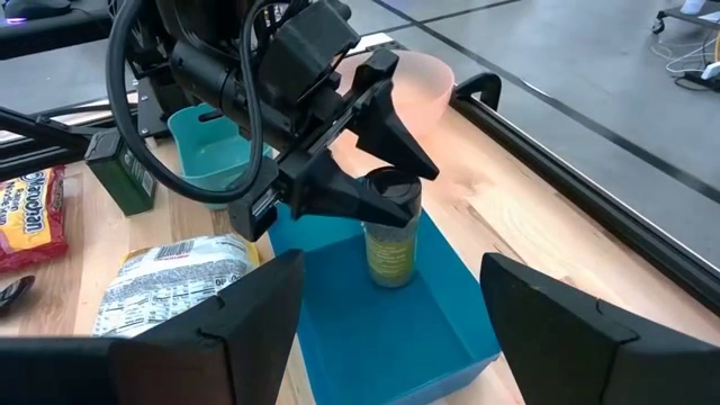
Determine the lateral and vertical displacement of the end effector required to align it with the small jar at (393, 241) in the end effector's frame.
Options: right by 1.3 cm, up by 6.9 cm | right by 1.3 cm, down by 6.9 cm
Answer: right by 1.3 cm, down by 6.9 cm
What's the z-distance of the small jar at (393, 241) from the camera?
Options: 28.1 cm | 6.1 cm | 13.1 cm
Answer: 28.1 cm
